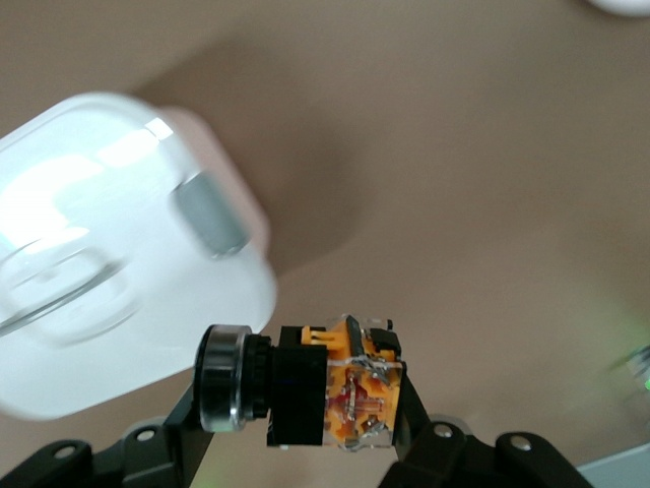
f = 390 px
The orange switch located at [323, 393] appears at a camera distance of 12.5 centimetres.
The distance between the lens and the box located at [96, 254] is 31.7 centimetres.
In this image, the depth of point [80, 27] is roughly 37.8 centimetres.
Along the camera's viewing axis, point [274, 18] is 36.9 centimetres out.
